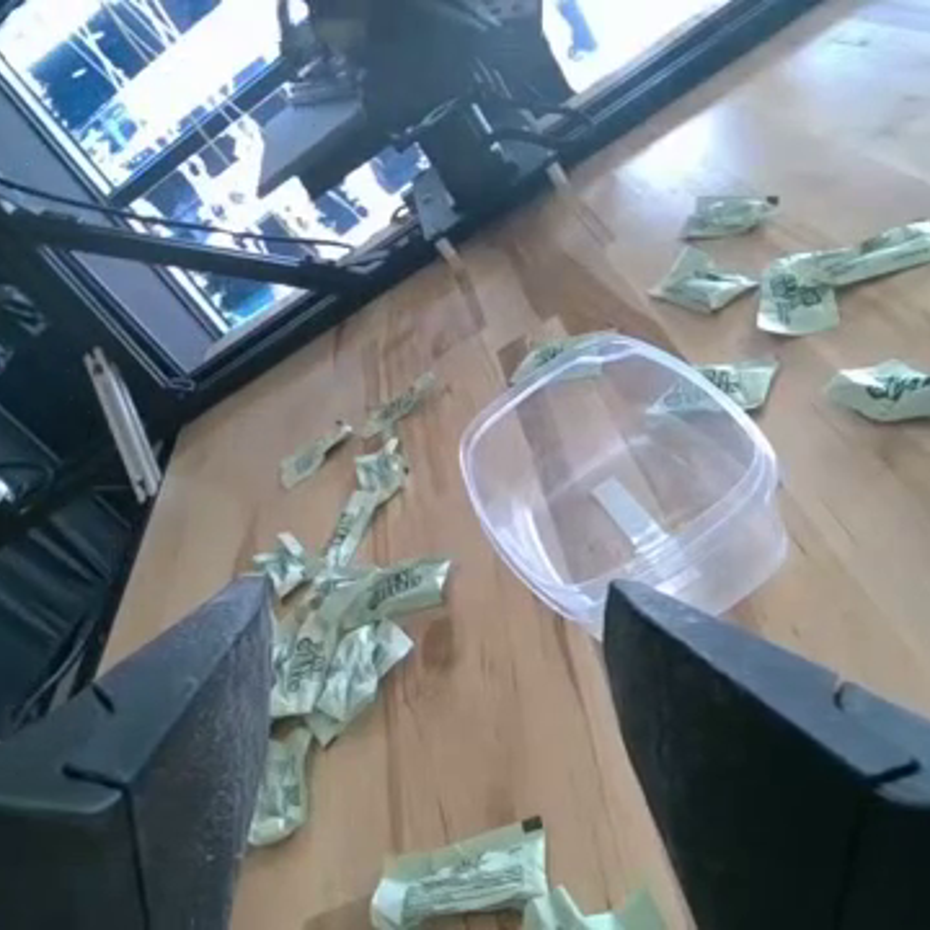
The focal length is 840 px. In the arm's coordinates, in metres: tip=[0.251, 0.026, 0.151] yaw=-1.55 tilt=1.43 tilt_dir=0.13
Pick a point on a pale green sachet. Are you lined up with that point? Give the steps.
Pale green sachet: at (887, 391)
Spot straight below the gripper: below the image
Offset right in the image ~ 0.111 m
Offset up in the image ~ 0.196 m
Image right, in the arm's axes = (cos(yaw), sin(yaw)) = (cos(-1.55), sin(-1.55)) = (0.021, -1.000)
Image up, in the arm's axes = (-sin(yaw), cos(yaw)) = (1.000, 0.021)
Move = offset right * image right + offset up * image up = 0.111 * (0.021, -1.000) + 0.196 * (1.000, 0.021) = (0.198, -0.107) m
Target = tip + move = (0.251, 0.026) + (0.198, -0.107) = (0.449, -0.081) m
Distance to move = sqrt(0.198**2 + (-0.107)**2) = 0.225 m
Lined up (within 0.02 m)? 0.225 >= 0.02, so no
